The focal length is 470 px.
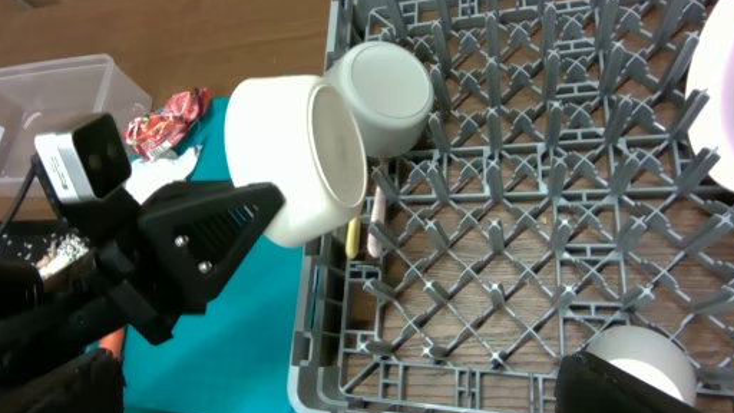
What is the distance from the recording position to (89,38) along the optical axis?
779mm

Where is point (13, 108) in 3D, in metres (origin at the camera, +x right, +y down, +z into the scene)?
(-0.590, -0.164, 0.734)

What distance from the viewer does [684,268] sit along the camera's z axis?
0.410m

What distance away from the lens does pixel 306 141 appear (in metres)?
0.262

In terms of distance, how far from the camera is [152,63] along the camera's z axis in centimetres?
71.0

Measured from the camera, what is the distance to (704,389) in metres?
0.381

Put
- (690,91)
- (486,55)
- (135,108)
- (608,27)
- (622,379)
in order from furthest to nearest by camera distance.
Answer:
1. (135,108)
2. (486,55)
3. (608,27)
4. (690,91)
5. (622,379)

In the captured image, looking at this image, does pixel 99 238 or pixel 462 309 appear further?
pixel 462 309

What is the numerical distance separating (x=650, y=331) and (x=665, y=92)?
0.230m

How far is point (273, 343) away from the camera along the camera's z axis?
19.71 inches

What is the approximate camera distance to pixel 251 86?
28.1 cm

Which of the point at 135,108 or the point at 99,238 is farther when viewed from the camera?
the point at 135,108

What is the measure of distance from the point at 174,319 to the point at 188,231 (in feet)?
0.191

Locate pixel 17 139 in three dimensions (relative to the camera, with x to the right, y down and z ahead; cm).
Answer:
(-59.0, -11.3, 74.4)

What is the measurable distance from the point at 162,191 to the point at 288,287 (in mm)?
249

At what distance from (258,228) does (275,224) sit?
0.038 ft

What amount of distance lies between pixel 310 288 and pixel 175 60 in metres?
0.479

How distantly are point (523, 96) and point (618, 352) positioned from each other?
0.275 metres

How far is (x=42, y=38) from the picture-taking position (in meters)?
0.824

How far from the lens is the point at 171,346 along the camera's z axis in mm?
537

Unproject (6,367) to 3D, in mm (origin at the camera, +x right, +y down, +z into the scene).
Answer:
(-207, 93, 253)

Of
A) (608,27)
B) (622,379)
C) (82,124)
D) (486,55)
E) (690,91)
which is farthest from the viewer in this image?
(486,55)

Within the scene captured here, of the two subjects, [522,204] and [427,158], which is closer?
[522,204]
